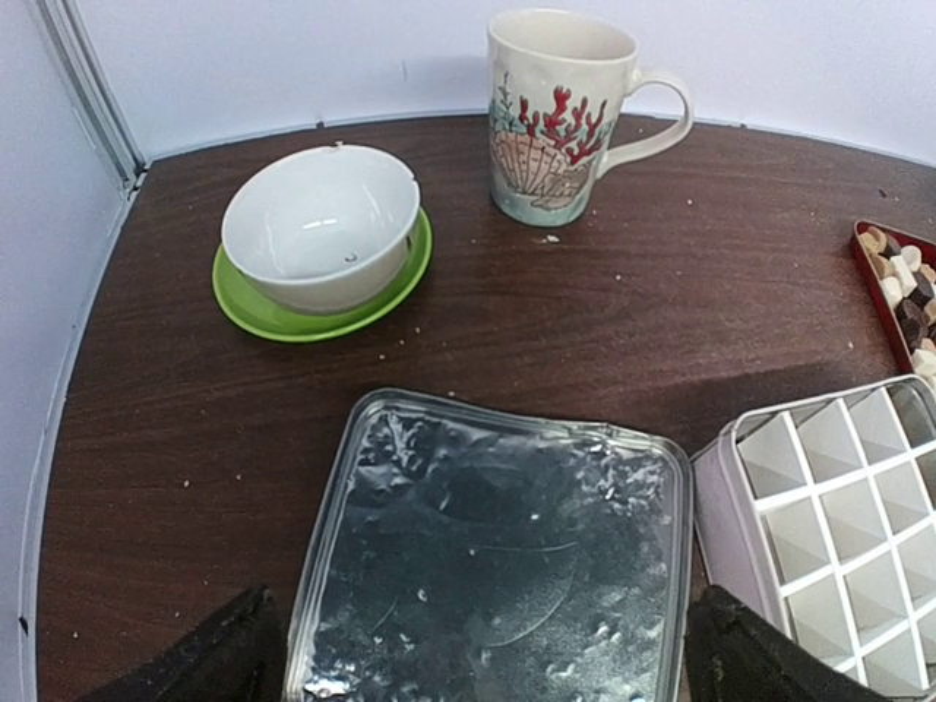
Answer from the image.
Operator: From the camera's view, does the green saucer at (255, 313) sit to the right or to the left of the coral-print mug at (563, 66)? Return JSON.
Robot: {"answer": "left"}
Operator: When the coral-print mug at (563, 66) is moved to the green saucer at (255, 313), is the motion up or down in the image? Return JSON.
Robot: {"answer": "down"}
